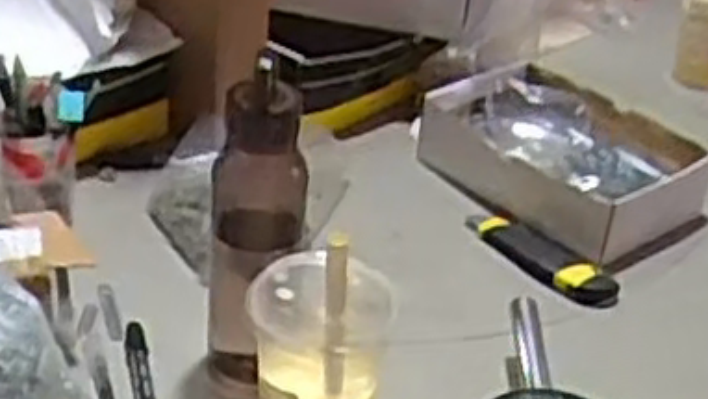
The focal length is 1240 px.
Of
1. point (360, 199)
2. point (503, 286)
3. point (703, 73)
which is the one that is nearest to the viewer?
point (503, 286)

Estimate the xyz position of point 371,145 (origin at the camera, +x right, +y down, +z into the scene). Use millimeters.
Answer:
(17, -53, 1215)

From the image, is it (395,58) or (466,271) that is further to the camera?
(395,58)

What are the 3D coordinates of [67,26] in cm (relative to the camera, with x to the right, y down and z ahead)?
(-25.0, -15.1, 107.9)

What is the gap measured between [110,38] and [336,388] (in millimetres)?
470

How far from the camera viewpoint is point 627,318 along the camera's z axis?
105.7 centimetres

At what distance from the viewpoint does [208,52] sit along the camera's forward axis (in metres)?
1.143

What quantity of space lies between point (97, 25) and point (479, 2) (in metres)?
0.396

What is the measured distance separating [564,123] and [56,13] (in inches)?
18.77

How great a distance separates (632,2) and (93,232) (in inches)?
31.97

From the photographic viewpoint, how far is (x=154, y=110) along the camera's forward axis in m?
1.148

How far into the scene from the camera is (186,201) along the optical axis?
42.36 inches

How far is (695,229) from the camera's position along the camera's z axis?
114.2 centimetres

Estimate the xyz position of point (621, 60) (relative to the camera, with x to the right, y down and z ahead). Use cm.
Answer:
(33.4, -17.3, 155.2)

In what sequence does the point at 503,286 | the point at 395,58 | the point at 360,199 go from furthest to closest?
1. the point at 395,58
2. the point at 360,199
3. the point at 503,286

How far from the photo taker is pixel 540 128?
1.166 metres

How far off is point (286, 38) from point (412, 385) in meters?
0.385

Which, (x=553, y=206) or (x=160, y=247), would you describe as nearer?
(x=160, y=247)

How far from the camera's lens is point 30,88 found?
1018mm

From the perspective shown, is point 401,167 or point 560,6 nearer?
point 401,167

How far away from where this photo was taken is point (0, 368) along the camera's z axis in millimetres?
764

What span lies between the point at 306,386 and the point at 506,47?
573 mm

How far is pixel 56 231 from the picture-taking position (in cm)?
92.5
